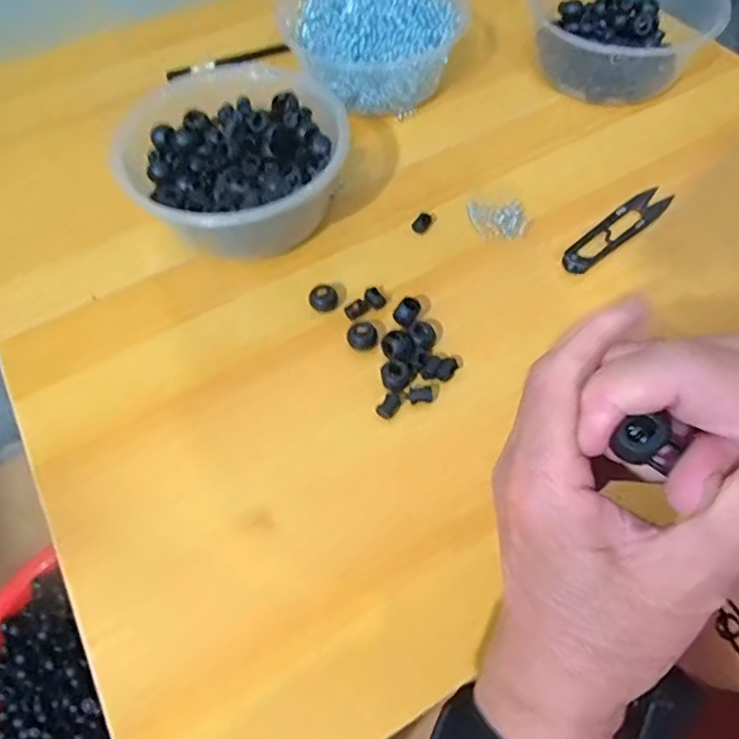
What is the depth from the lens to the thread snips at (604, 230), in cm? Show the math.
Edges: (566, 272), (670, 195)
True span parallel to the image plane ≈ 8.4 cm
Apparent span = √((670 - 566)² + (272 - 195)²) = 129 px
Focal length ≈ 590 px
Depth = focal length × true span / apparent span = 590 × 8.4 / 129 = 38.4 cm
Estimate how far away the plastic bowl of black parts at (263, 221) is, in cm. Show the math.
Edges: (110, 150), (350, 150)
True span parallel to the image plane ≈ 15.9 cm
Apparent span = 350 - 110 = 240 px
Depth = focal length × true span / apparent span = 590 × 15.9 / 240 = 39.1 cm
